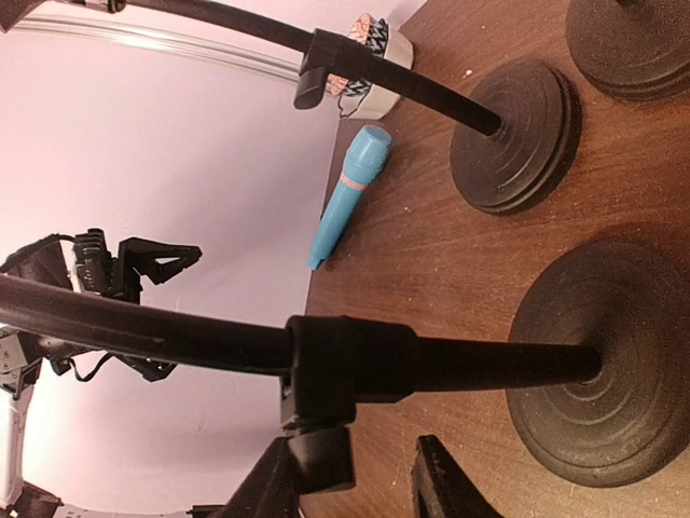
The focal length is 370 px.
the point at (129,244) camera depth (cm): 33
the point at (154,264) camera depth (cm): 35
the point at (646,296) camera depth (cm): 11
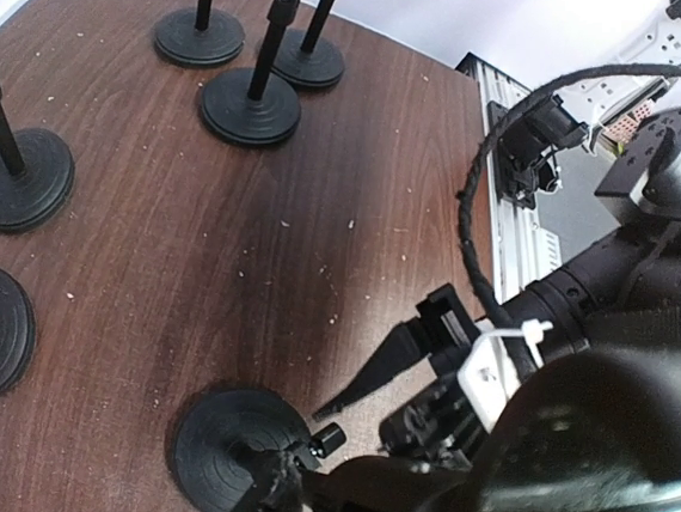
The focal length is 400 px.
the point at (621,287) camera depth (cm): 15
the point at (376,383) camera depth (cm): 19
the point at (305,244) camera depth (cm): 38
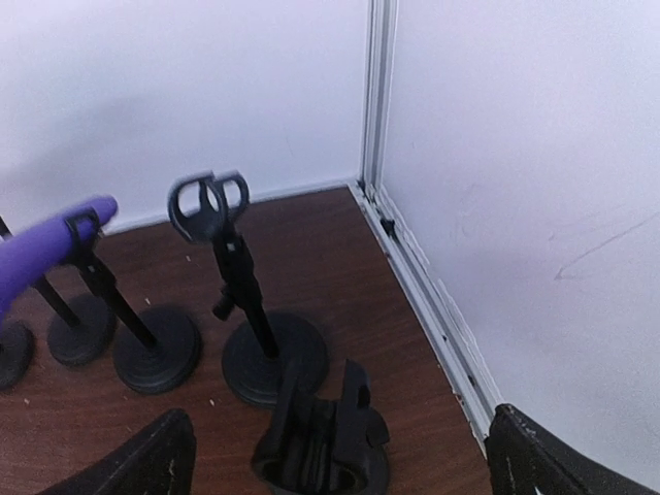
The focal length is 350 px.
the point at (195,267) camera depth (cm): 46
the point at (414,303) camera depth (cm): 43
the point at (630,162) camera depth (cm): 17
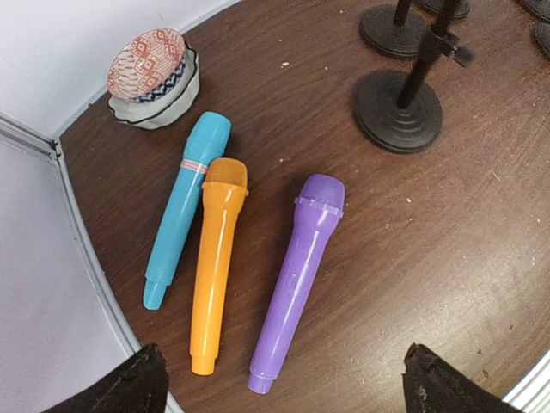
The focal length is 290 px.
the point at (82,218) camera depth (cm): 35
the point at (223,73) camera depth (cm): 36
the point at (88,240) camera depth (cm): 35
